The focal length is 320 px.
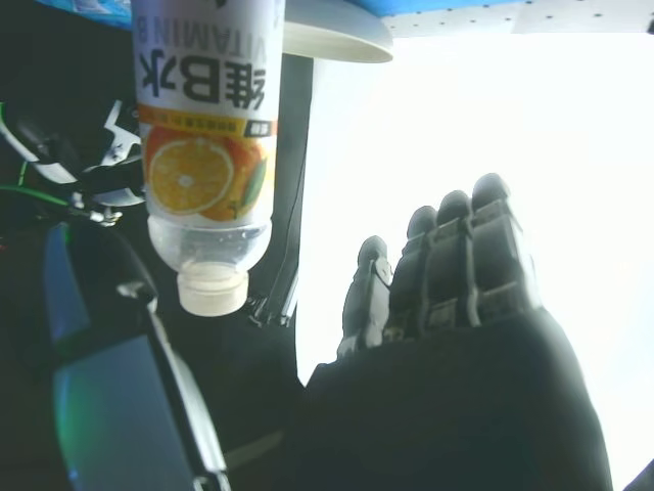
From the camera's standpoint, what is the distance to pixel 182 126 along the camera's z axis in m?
0.124

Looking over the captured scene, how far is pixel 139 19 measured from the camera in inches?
4.48
